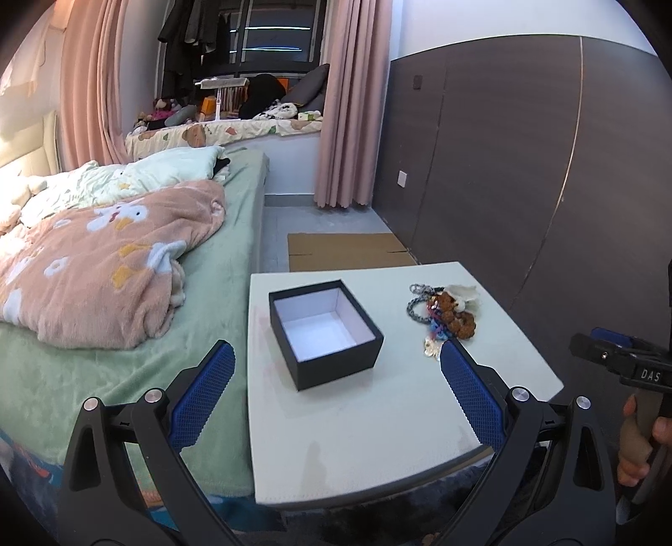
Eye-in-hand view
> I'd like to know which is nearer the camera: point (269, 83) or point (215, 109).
From the camera's viewpoint, the closer of point (269, 83) and point (215, 109) is point (215, 109).
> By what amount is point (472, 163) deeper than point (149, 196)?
The distance from the camera to point (472, 163) minus the distance to point (149, 196) comes out to 39.4 cm.
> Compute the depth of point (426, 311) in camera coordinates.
From the lens, point (426, 311) is about 41.3 cm away.
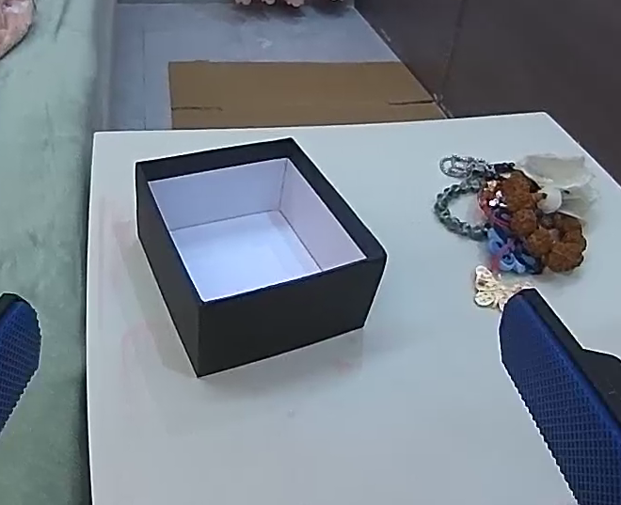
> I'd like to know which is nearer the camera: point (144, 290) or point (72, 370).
From the camera's viewpoint, the closer of point (144, 290) and point (72, 370) is point (72, 370).
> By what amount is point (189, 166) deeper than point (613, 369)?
The distance from the camera to point (189, 166) minus the distance to point (613, 369) comes out to 26.1 cm.
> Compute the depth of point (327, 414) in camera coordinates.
From the lens, point (327, 414) is about 29.7 cm away.
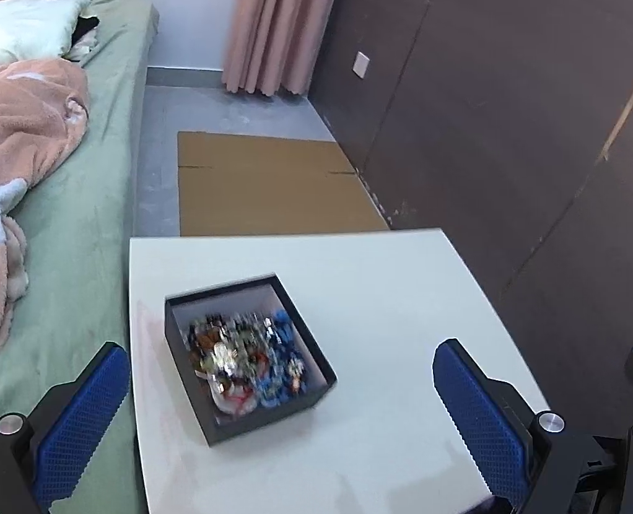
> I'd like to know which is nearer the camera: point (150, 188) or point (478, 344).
From the camera's viewpoint, the closer of point (150, 188) and point (478, 344) is point (478, 344).
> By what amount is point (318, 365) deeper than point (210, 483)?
The distance from the camera to point (318, 365) minus the distance to point (210, 483) comes out to 5.6 cm.
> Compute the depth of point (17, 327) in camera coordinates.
From the lens, point (17, 327) is about 27.9 cm away.
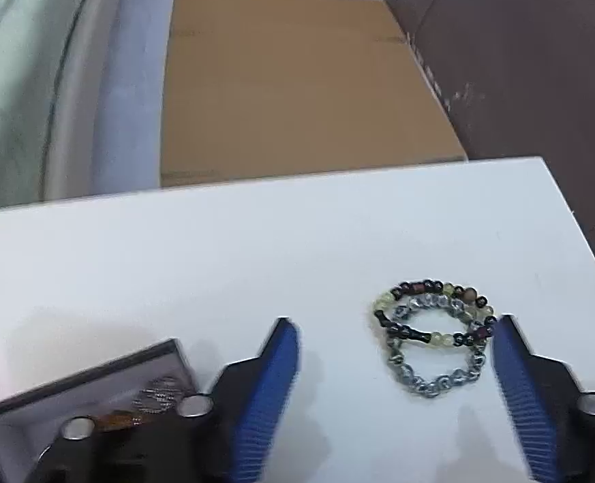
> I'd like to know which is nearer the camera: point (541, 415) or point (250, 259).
From the camera's viewpoint, the closer of point (541, 415) and point (250, 259) is point (541, 415).
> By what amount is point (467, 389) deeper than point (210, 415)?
The distance from the camera to point (467, 389) minus the distance to point (210, 415) comes out to 14.3 cm.
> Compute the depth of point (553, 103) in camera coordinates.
From the lens, point (553, 103) is about 66.4 cm away.
